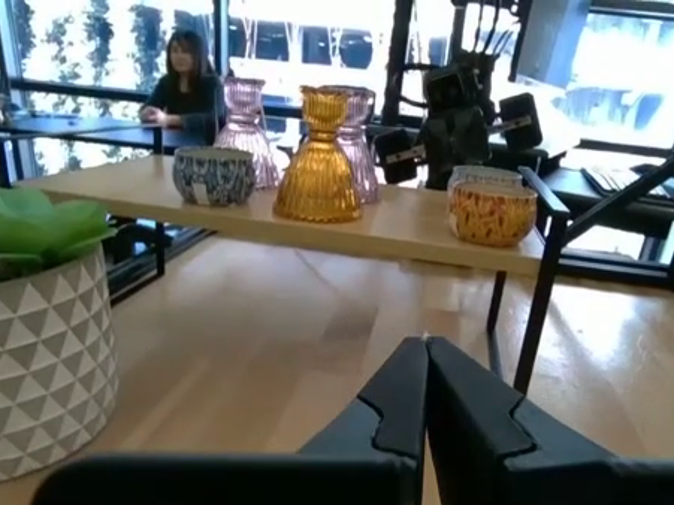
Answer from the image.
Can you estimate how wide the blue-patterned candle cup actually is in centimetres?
5.8 cm
